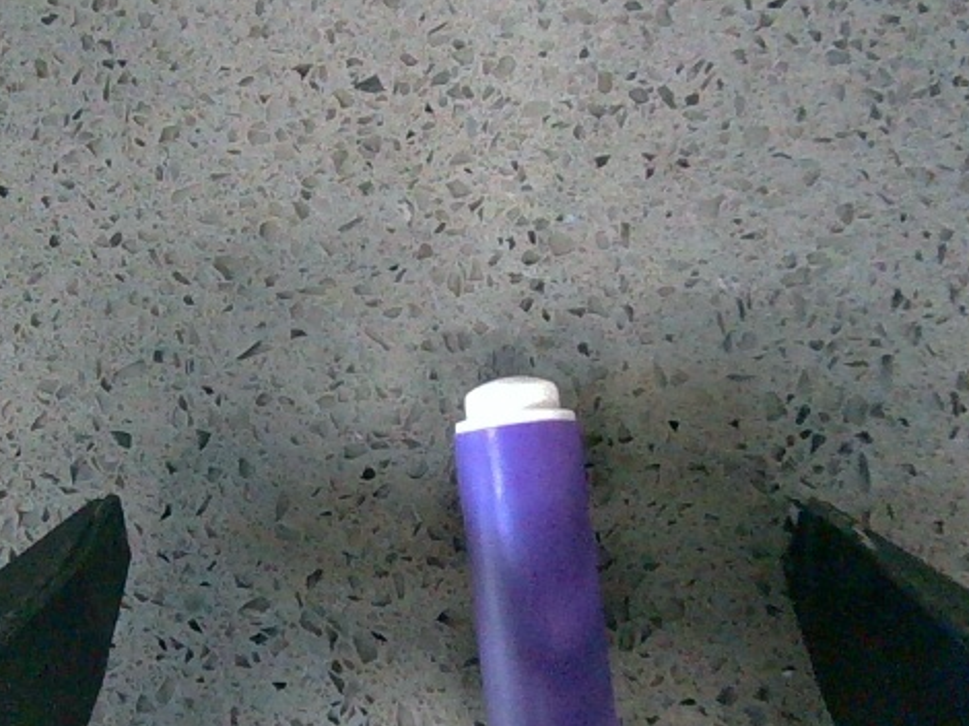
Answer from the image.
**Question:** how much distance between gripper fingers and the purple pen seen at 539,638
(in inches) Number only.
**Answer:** 0.7

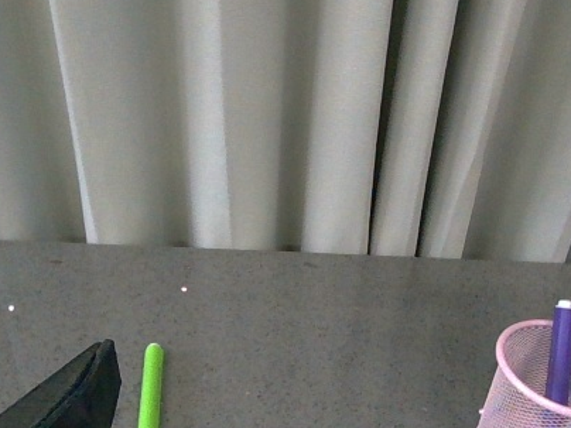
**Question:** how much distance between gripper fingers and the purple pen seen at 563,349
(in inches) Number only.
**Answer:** 13.3

